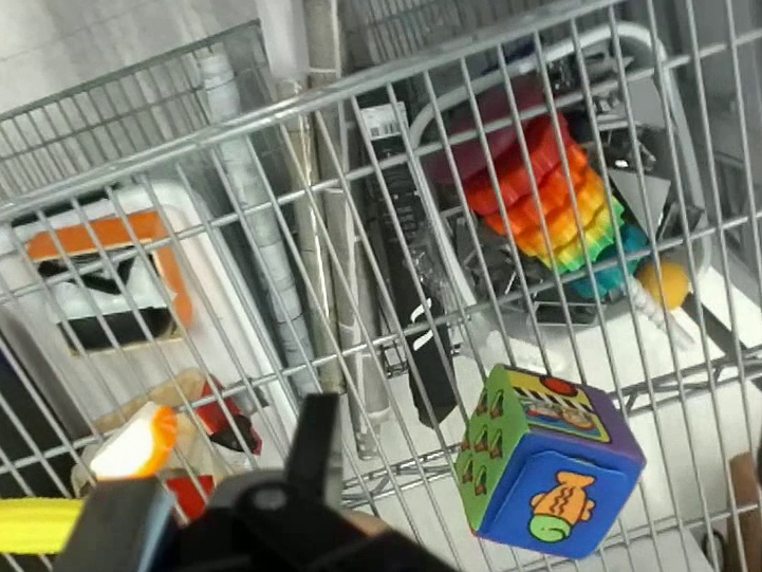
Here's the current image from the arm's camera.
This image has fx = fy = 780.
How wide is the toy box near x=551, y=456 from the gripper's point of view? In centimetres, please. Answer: Just about 9.8 cm.
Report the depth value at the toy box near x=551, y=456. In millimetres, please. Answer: The camera is 390 mm from the toy box near x=551, y=456.
